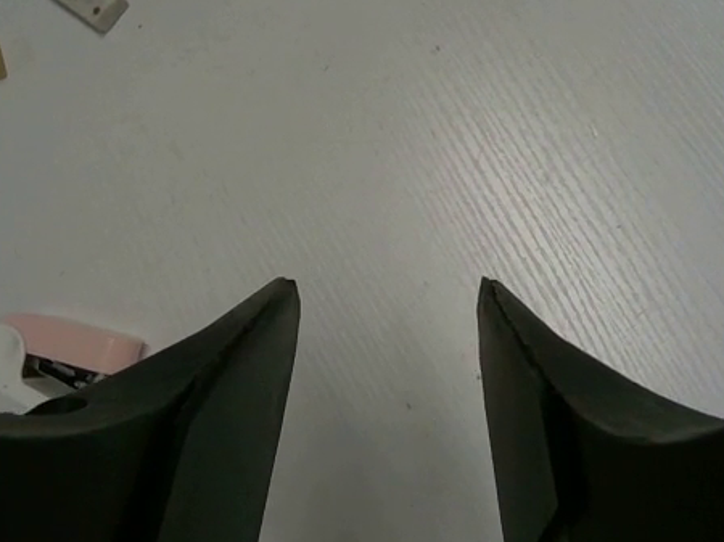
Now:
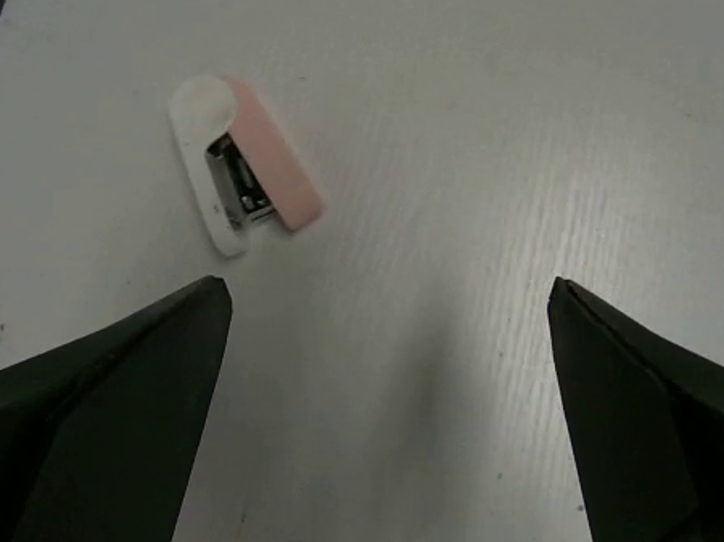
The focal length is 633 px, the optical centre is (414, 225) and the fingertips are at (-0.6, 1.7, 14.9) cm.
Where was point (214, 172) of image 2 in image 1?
[40, 387]
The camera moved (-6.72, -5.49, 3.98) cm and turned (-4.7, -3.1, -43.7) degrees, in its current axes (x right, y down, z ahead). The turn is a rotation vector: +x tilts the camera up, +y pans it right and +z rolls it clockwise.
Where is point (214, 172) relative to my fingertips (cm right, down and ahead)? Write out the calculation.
Same point in image 1: (40, 387)
Lens distortion: small
With the camera's turn undone = (40, 387) rotated by (4.7, 3.1, 43.7) degrees = (92, 54)
Shift in x = 92 - 214 = -122 px
Pixels from centre = 92 - 414 = -322 px
Depth = (focal length * move right - pixels from centre * move ahead) / shift = (633 * (-6.72) - (-322) * 3.98) / (-122) = (-4253.76 - (-1281.56)) / (-122) = -2972.2 / (-122) = 24.4 cm
Right of the camera = (x - centre x) * depth / focal length = (214 - 414) * 24.4 / 633 = -7.7 cm
Down from the camera = (y - centre y) * depth / focal length = (172 - 225) * 24.4 / 633 = -2.0 cm
Offset = (right, down, depth) - fingertips = (-7.7, -2.0, 24.4) - (-0.6, 1.7, 14.9) = (-7.1, -3.7, 9.5) cm
Between the fingers? no
